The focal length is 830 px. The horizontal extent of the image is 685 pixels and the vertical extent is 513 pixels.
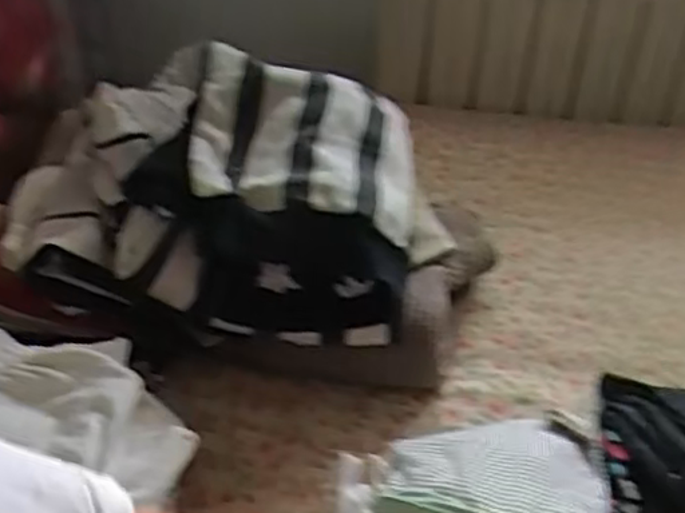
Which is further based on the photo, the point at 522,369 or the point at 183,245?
the point at 522,369

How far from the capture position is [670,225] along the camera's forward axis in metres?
1.041

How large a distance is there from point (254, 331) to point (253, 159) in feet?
0.507

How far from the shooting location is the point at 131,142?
29.50 inches

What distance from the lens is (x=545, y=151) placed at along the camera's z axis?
44.65 inches

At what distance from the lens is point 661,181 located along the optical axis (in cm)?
109.7

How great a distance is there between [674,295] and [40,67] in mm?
828

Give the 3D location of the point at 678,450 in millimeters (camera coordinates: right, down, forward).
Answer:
(261, 151, 635)

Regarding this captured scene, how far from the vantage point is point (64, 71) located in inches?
42.38

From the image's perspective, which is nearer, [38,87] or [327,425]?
[327,425]

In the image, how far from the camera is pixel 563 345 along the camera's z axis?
0.885 meters

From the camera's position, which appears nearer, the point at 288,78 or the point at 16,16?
the point at 288,78

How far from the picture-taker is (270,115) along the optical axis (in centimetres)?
74.0

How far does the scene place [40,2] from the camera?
1.033 m

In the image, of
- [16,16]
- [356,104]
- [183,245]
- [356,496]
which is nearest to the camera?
[356,496]

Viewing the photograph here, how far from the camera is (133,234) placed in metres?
0.715

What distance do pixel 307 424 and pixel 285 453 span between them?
0.108 feet

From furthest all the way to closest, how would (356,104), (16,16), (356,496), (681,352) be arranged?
(16,16)
(681,352)
(356,104)
(356,496)

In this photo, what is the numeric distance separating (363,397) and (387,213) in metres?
0.184

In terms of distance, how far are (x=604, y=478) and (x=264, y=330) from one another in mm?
313

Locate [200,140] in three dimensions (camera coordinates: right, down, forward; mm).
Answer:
(-124, -100, 722)

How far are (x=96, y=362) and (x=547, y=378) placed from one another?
1.505 ft

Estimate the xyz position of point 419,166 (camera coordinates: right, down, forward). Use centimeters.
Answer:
(10.4, -12.2, 111.0)
